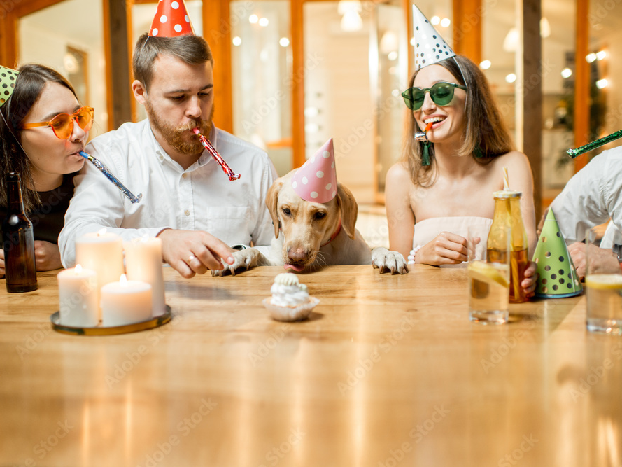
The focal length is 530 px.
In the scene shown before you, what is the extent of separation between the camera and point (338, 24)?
37.4 feet

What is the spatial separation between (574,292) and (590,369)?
0.41m

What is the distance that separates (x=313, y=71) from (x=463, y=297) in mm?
10950

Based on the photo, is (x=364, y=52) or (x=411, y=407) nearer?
(x=411, y=407)

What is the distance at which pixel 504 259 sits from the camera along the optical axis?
1.07m

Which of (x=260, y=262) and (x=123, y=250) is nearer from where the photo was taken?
(x=123, y=250)

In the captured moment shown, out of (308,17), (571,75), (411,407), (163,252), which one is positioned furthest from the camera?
(308,17)

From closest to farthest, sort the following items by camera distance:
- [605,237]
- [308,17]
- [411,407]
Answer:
[411,407]
[605,237]
[308,17]

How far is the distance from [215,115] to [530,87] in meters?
3.85

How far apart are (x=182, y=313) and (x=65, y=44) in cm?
746

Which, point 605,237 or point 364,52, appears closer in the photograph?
point 605,237

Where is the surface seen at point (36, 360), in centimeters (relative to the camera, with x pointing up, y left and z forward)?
(-23, 50, 97)

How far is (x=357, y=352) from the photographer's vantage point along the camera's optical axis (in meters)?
0.96

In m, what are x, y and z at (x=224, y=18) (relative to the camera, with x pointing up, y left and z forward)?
(2.77, 1.11, 6.83)

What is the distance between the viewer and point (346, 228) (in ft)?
6.62

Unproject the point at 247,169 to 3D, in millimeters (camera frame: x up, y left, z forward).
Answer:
(283, 283, 2351)

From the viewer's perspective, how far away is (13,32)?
7.48m

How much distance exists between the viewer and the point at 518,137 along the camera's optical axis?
550 centimetres

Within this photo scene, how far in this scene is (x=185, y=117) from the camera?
2.06 m

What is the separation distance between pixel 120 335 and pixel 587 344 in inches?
35.4

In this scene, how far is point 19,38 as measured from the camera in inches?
296

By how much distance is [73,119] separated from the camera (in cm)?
186

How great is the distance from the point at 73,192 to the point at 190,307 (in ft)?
3.52
